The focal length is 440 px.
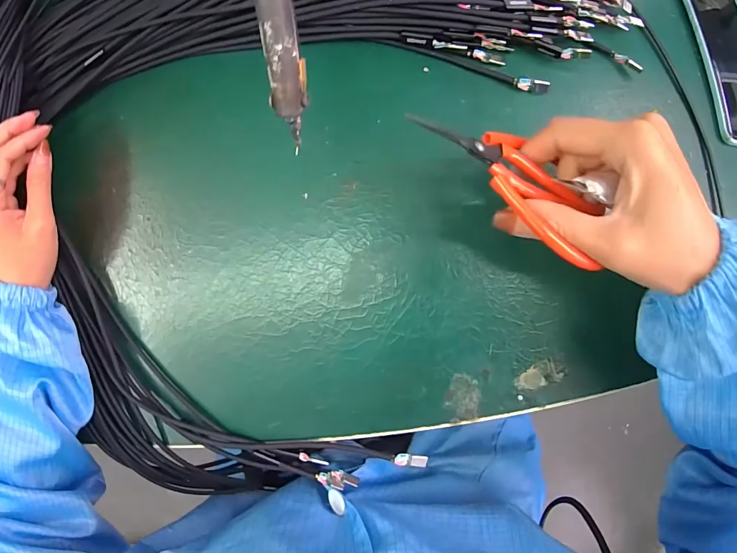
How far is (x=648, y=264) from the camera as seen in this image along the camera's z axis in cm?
16.3

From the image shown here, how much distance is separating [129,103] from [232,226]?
12.4 centimetres

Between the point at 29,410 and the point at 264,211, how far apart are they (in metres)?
0.20

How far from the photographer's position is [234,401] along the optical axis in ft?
0.88

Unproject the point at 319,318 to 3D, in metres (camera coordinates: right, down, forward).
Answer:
(-0.030, 0.025, 0.262)

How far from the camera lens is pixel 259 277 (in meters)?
0.26

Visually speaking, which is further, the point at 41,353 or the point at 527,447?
the point at 527,447

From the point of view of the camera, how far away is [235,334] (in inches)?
10.39

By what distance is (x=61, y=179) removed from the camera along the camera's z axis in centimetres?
26.4

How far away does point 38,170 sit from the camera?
0.22 meters

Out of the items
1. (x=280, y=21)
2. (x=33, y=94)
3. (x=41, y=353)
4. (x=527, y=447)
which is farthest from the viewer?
(x=527, y=447)

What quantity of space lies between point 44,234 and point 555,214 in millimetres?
288

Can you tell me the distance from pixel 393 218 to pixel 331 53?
11.2cm

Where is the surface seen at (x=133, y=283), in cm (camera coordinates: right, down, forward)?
(-15.7, 0.4, 26.4)

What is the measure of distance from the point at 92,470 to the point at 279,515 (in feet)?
0.58

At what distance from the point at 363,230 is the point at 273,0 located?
0.15 m

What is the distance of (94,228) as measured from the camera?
26.6cm

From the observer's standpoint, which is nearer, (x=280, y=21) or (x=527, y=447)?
(x=280, y=21)

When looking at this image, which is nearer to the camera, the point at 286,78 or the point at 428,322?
the point at 286,78

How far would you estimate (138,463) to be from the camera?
0.27m

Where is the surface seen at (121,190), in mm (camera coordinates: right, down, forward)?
(-168, -62, 263)

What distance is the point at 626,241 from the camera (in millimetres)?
162

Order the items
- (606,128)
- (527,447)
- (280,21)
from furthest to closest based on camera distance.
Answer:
(527,447)
(606,128)
(280,21)
